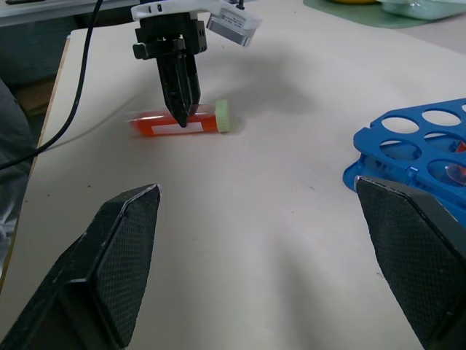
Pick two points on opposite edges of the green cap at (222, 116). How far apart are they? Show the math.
Actual span ≈ 3.6 cm
Edge pixels: (221, 100), (224, 132)
Apparent span = √((224 - 221)² + (132 - 100)²) = 32 px
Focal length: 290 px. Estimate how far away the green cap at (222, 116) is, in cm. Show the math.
Depth = focal length × actual span / apparent span = 290 × 3.6 / 32 = 32.6 cm
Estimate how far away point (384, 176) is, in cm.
23.2
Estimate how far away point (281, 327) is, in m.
0.164
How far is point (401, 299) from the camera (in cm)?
7.5
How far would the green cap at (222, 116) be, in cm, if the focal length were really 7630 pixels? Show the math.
Depth = focal length × actual span / apparent span = 7630 × 3.6 / 32 = 858.4 cm
